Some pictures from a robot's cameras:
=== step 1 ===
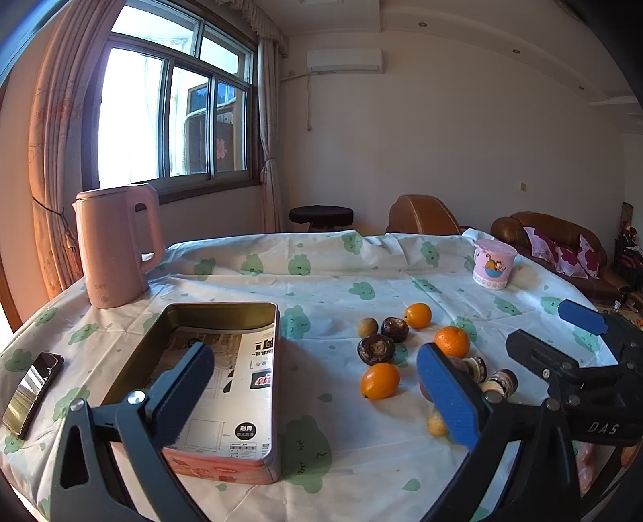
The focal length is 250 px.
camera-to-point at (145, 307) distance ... 34.8 centimetres.
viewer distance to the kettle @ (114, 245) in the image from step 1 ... 32.4 centimetres.
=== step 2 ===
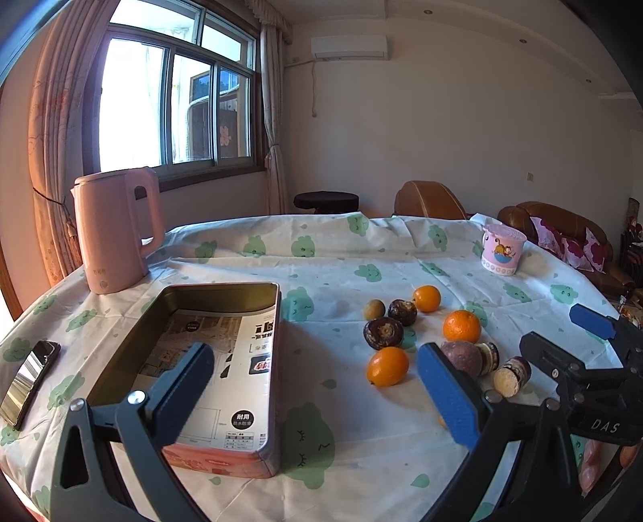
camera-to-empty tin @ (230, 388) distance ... 19.3 centimetres.
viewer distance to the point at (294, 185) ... 256.4 centimetres.
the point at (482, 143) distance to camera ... 184.9 centimetres.
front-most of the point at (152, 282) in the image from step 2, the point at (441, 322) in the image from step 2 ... The point at (441, 322) in the image from step 2.
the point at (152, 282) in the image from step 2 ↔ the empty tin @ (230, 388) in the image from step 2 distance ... 29.4 centimetres.
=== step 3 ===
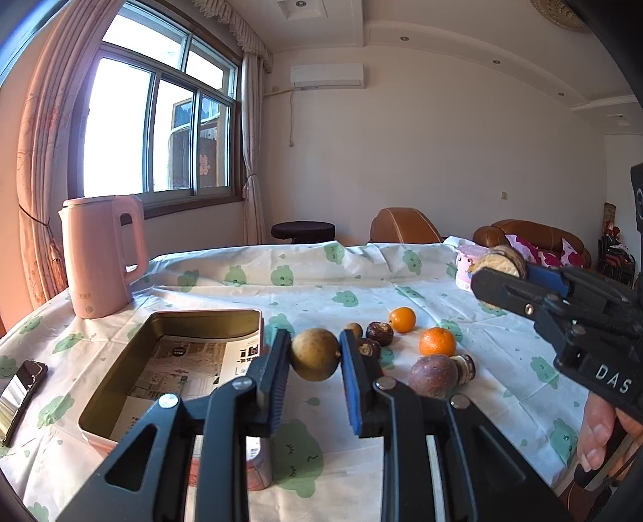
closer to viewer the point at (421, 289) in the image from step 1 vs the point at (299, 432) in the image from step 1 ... The point at (299, 432) in the image from step 1.
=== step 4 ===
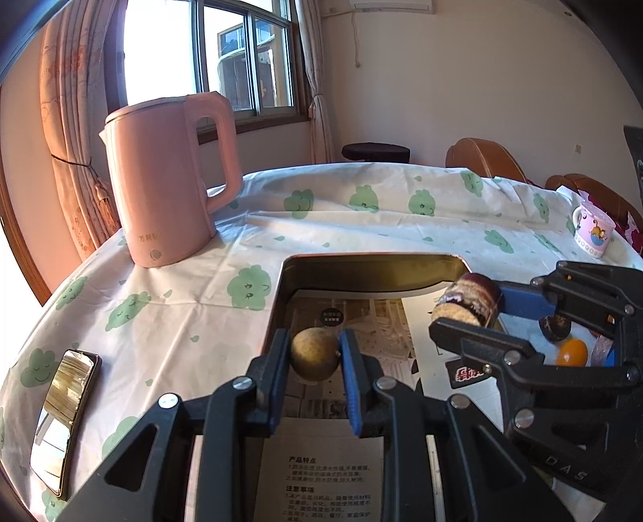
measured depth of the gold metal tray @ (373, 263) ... 19.5 centimetres.
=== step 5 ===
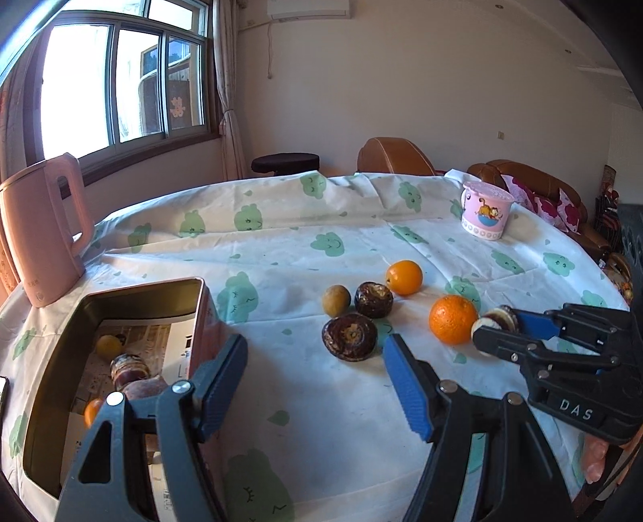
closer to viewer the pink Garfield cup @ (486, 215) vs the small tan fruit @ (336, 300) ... The small tan fruit.
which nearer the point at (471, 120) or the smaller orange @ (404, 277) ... The smaller orange @ (404, 277).
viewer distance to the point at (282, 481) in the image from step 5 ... 10.4 centimetres.
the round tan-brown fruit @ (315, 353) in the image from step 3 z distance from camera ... 10.0 centimetres.
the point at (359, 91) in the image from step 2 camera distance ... 197.0 centimetres.
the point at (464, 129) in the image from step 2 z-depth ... 185.4 centimetres.
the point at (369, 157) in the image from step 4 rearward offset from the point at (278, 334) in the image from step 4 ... 169.7 centimetres.
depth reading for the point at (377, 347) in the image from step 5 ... 18.9 centimetres.
